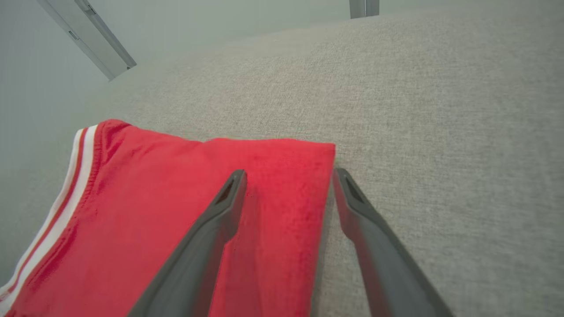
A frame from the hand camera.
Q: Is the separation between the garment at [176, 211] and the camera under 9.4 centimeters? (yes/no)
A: No
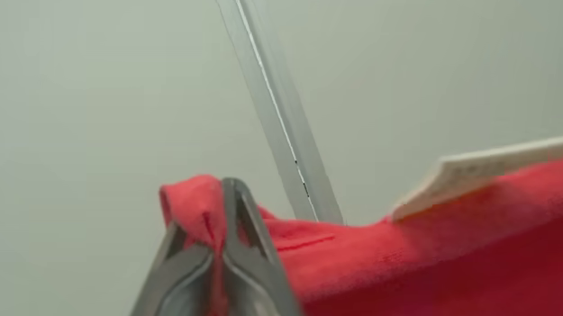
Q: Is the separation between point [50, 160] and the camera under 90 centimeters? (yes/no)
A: Yes
